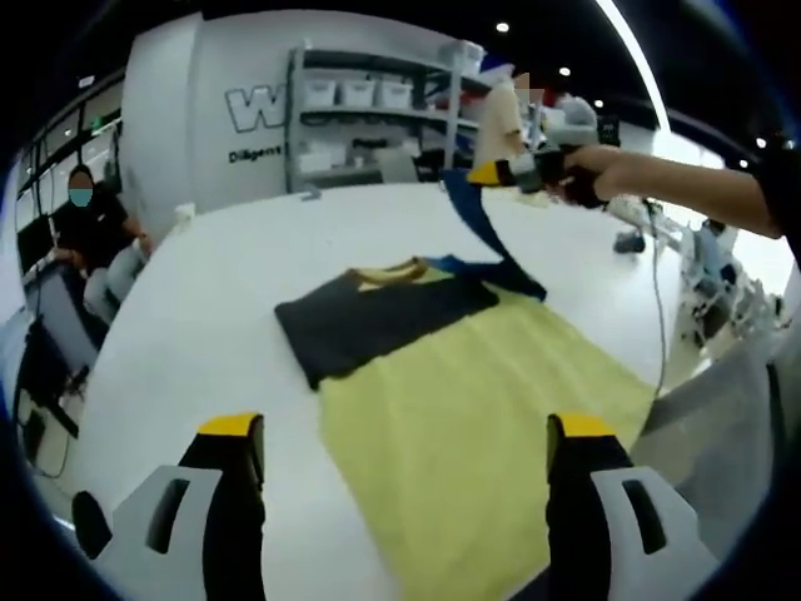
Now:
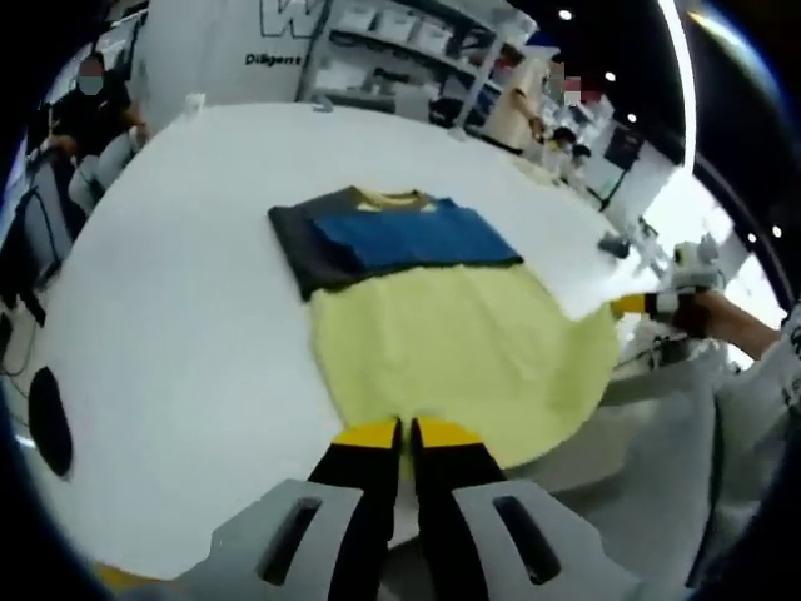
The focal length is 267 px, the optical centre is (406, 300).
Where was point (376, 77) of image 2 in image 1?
[356, 148]
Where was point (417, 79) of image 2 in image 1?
[394, 140]
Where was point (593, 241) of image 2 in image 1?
[609, 247]
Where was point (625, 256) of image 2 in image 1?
[642, 248]
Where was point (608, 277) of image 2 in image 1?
[632, 277]
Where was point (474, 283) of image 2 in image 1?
[496, 339]
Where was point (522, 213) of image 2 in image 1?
[529, 245]
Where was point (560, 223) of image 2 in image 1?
[569, 241]
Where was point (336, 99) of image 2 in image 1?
[322, 182]
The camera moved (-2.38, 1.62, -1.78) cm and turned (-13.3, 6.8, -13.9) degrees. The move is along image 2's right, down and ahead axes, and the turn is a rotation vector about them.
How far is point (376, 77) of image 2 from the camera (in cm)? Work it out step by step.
In image 1: (356, 148)
Lens distortion: too large to triangulate
Estimated depth ≈ 198.7 cm
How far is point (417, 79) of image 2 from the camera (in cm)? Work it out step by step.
In image 1: (394, 140)
Lens distortion: too large to triangulate
Estimated depth ≈ 214.2 cm
